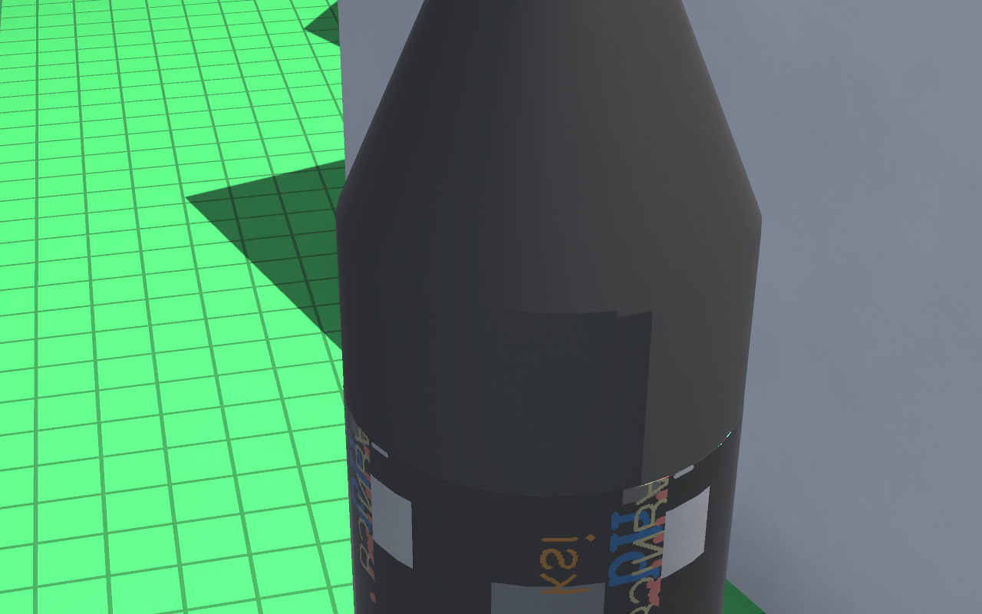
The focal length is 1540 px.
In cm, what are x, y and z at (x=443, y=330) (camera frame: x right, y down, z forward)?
(-0.8, 0.4, 25.0)

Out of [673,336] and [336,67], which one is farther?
[336,67]

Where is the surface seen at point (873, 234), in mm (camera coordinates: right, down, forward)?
(94, -18, 378)

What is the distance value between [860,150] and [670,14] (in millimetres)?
141

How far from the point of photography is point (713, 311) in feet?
0.838

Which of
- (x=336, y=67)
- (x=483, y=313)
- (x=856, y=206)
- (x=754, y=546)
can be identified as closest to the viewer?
(x=483, y=313)

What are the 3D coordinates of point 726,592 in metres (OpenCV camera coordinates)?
(0.072, 0.087, 0.469)

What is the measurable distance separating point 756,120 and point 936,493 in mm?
106

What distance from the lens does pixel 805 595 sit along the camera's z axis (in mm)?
441

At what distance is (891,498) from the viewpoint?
0.398 m

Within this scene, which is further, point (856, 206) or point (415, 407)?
point (856, 206)

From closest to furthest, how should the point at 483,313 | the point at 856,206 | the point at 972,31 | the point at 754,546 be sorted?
the point at 483,313 → the point at 972,31 → the point at 856,206 → the point at 754,546

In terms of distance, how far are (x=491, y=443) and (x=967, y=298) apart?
0.495 ft

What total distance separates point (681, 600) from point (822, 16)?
0.525 ft

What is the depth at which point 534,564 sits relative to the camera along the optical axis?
0.878 ft

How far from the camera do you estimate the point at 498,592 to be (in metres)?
0.272

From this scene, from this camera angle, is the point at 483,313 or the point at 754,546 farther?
the point at 754,546

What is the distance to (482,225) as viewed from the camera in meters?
0.243

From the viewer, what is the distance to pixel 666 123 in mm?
245

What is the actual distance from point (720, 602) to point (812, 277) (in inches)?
4.94

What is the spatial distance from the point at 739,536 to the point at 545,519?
0.695 ft

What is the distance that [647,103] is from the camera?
9.57 inches

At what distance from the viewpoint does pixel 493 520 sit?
264 millimetres
